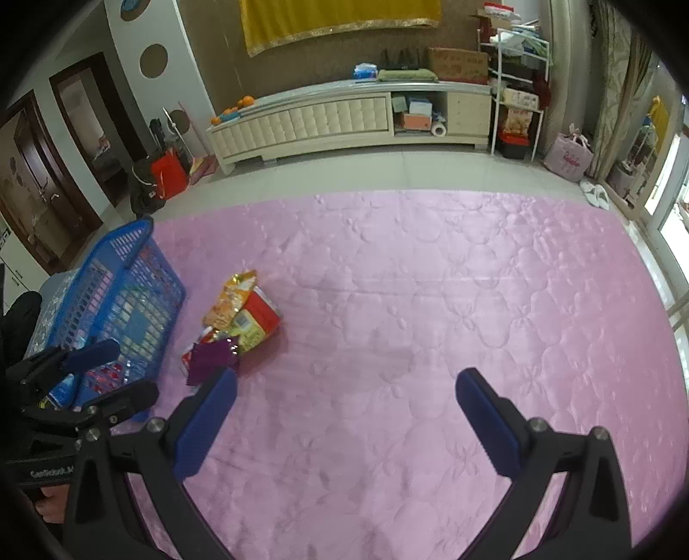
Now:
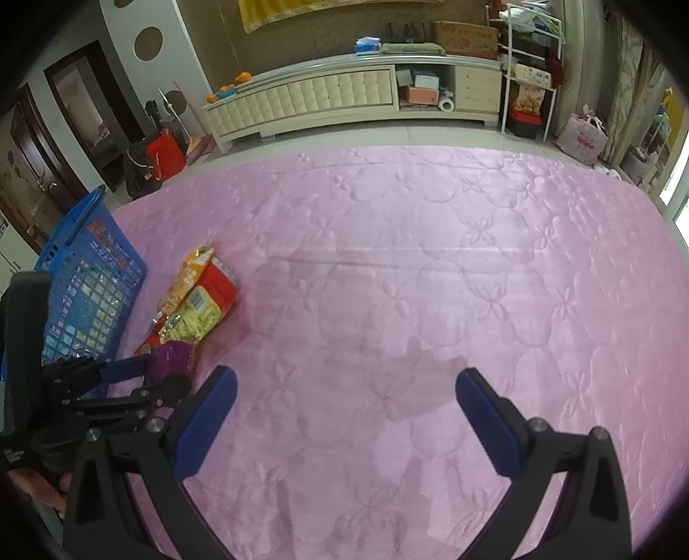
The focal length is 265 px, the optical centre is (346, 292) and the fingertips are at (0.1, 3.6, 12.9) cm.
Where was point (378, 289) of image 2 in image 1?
[384, 310]
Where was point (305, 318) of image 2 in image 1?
[332, 331]
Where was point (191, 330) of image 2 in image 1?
[239, 345]
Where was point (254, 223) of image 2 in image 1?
[284, 257]
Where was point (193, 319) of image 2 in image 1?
[240, 336]
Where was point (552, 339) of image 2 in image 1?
[510, 342]
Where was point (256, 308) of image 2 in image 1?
[293, 325]
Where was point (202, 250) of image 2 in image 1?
[241, 278]
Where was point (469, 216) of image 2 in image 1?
[450, 253]
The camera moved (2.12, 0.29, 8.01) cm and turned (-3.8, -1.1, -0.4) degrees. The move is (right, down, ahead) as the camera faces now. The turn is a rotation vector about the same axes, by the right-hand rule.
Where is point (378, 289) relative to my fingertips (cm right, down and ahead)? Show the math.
Match in image 1: (384, 310)
Lens distortion: small
Without the rotation = (384, 310) rotated by (3.8, 1.1, 0.4) degrees = (389, 293)
Parallax in x = 389 - 378 = 11 px
Pixels from centre = 389 - 346 = 43 px
Depth = (focal length * move right - pixels from centre * move ahead) / parallax = (265 * 2.12 - 43 * 8.01) / 11 = (561.8 - 344.43) / 11 = 217.37 / 11 = 19.8 cm
Right of the camera = (x - centre x) * depth / focal length = (378 - 346) * 19.8 / 265 = 2.4 cm
Down from the camera = (y - centre y) * depth / focal length = (289 - 292) * 19.8 / 265 = -0.2 cm
From the fingertips = (right, down, depth) - fingertips = (2.4, -0.2, 19.8) - (0.1, 3.6, 12.9) = (2.3, -3.8, 6.9) cm
Between the fingers? no
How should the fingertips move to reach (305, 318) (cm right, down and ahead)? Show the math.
Match in image 1: (332, 331)
Lens distortion: small
Without the rotation = (332, 331) rotated by (3.8, 1.1, 0.4) degrees = (337, 313)
Parallax in x = 337 - 305 = 32 px
Pixels from centre = 337 - 346 = -9 px
Depth = (focal length * move right - pixels from centre * move ahead) / parallax = (265 * 2.12 - (-9) * 8.01) / 32 = (561.8 - (-72.09)) / 32 = 633.89 / 32 = 19.8 cm
Right of the camera = (x - centre x) * depth / focal length = (305 - 346) * 19.8 / 265 = -3.1 cm
Down from the camera = (y - centre y) * depth / focal length = (318 - 292) * 19.8 / 265 = 1.9 cm
From the fingertips = (right, down, depth) - fingertips = (-3.1, 1.9, 19.8) - (0.1, 3.6, 12.9) = (-3.2, -1.7, 6.9) cm
Between the fingers? no
